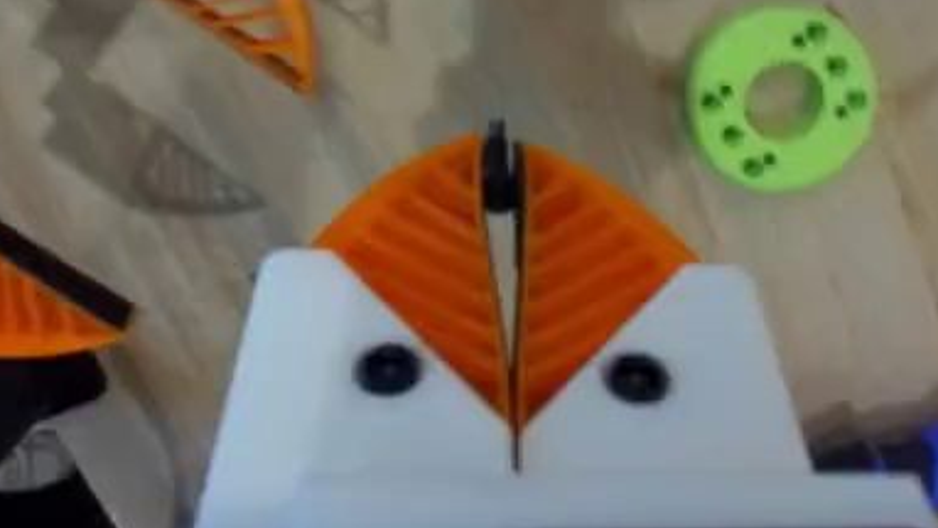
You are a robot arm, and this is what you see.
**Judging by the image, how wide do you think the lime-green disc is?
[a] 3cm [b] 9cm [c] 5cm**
[b] 9cm

